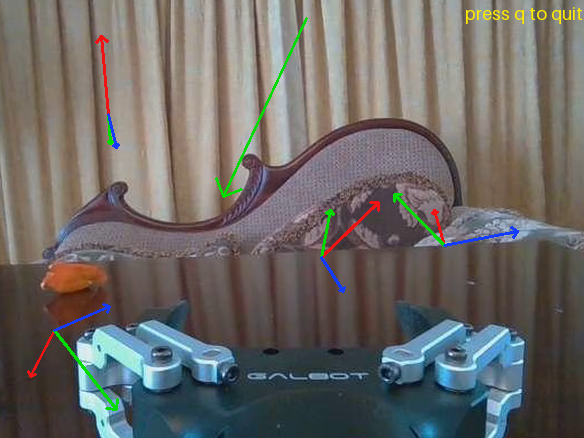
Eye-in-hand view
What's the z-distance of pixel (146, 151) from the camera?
2.29 m
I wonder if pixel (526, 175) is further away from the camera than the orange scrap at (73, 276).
yes
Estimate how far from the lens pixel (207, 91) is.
2.24 m
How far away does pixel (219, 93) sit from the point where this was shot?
2.24 m
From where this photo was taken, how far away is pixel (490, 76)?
2.23 m
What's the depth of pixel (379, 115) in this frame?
2.27 m
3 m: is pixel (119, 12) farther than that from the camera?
no
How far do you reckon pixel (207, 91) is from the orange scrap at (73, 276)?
1.95 m
